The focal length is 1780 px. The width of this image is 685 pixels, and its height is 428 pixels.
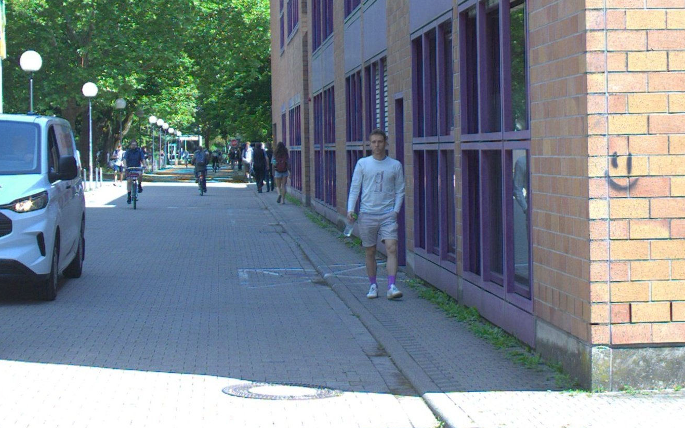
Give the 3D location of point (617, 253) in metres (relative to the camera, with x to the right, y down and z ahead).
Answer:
(1.65, 0.23, 10.75)

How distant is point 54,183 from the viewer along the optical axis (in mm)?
18076

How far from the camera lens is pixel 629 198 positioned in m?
10.7

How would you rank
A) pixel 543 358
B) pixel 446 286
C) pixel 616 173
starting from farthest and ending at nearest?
pixel 446 286 → pixel 543 358 → pixel 616 173

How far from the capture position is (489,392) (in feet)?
38.0

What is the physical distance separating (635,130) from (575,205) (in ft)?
3.20

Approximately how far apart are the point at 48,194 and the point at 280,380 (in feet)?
20.2

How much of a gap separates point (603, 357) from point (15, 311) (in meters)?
8.07

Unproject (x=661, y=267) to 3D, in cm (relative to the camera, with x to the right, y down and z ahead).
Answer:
(192, 32, 1078)

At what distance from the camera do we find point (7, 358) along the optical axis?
13.5m

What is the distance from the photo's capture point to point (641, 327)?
10.8 m

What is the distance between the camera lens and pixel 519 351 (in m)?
13.5

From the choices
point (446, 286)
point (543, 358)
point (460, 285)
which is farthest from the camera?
point (446, 286)

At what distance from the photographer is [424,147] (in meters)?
20.8

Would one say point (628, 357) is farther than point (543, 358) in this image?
No

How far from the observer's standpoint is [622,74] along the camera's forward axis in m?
10.7

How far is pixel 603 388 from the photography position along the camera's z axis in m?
10.8

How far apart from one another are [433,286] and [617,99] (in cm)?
950

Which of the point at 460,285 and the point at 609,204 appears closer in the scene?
the point at 609,204

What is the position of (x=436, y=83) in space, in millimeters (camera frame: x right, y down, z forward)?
(1084, -1495, 20532)

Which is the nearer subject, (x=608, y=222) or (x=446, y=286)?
(x=608, y=222)

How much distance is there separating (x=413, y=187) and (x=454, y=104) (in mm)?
979

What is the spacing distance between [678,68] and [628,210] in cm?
90
